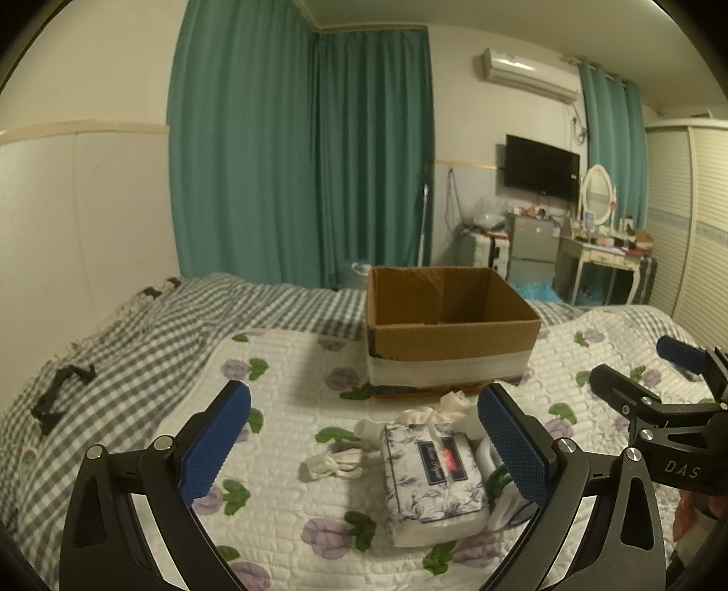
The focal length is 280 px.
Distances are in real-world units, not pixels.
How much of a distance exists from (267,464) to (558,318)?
56.9 centimetres

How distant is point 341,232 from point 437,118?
1234 mm

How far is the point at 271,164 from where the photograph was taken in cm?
132.6

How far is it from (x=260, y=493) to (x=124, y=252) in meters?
0.635

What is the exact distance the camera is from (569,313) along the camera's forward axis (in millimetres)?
471

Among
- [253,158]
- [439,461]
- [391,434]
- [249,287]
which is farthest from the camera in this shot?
[253,158]

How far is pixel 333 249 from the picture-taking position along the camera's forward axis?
7.481 ft

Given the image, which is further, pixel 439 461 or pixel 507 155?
pixel 507 155

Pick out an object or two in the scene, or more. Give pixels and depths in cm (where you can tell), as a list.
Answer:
- grey checked sheet [113, 345]
- small knotted white cloth [334, 463]: 24.2 cm
- floral tissue pack [430, 477]: 19.3 cm

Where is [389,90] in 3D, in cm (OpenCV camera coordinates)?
(22.8, -169.8, 172.6)

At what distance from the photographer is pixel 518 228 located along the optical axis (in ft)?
5.314

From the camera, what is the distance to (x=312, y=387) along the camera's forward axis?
0.367 meters

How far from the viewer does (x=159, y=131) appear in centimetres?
51.2

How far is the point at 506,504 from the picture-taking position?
16.0 cm

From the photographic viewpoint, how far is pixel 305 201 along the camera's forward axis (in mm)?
1885

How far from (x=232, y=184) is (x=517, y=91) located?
2.246m

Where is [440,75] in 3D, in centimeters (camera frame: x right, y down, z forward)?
(63.2, -182.8, 159.8)

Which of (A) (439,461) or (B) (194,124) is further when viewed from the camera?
(B) (194,124)
